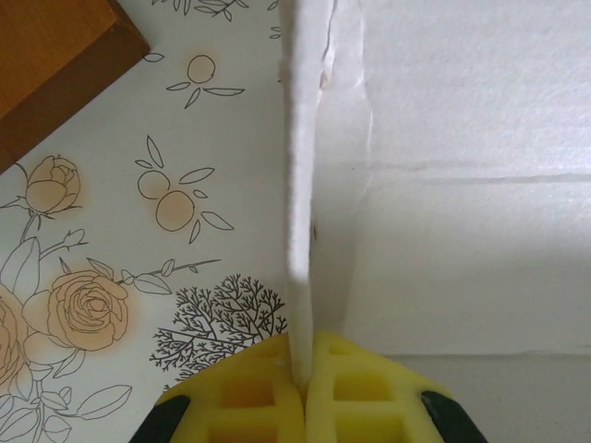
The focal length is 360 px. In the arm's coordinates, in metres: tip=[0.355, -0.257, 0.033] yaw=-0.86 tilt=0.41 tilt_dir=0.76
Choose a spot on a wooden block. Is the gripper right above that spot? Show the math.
Wooden block: at (51, 69)
Spot straight below the gripper: (306, 335)
Offset right in the picture ≈ -0.062 m
Offset up in the picture ≈ 0.074 m
Picture right, in the arm's axes = (cos(yaw), sin(yaw)) = (cos(-0.86), sin(-0.86)) = (0.652, -0.758)
Picture up, in the arm's axes = (-sin(yaw), cos(yaw)) = (0.758, 0.652)
Move = offset right * picture right + offset up * picture up = -0.062 * (0.652, -0.758) + 0.074 * (0.758, 0.652) = (0.016, 0.095) m
Goal = tip + move = (0.355, -0.257) + (0.016, 0.095) = (0.371, -0.162) m
Distance to move = sqrt(0.016^2 + 0.095^2) = 0.096 m
Lined up (within 0.02 m)? 0.096 >= 0.02, so no
